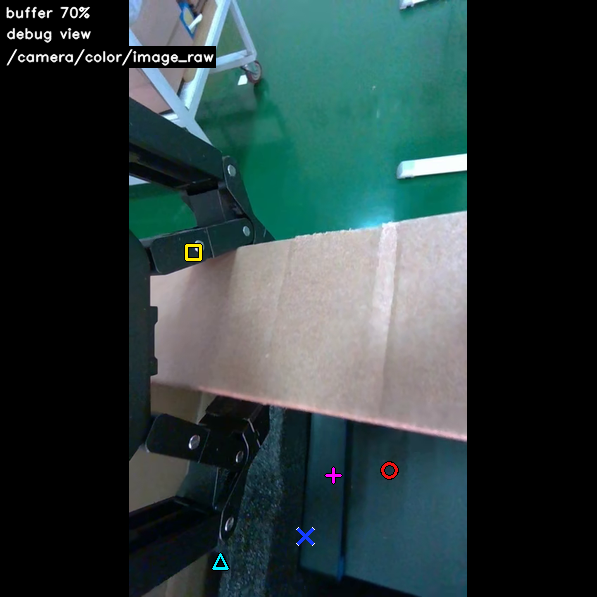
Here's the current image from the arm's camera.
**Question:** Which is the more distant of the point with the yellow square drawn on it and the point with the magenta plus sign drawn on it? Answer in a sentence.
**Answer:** The point with the magenta plus sign drawn on it is the more distant one.

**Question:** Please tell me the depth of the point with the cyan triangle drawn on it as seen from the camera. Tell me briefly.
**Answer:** Close to 26.6 centimeters.

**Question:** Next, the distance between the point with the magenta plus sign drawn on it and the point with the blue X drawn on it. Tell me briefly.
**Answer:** 6.1 centimeters or so.

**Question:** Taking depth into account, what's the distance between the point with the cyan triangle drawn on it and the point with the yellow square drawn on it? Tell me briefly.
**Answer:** 30.1 centimeters

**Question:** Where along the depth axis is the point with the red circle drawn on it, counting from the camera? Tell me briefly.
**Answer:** I'd estimate 31.1 centimeters.

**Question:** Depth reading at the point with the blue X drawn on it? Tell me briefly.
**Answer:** Roughly 30.0 centimeters from the viewpoint.

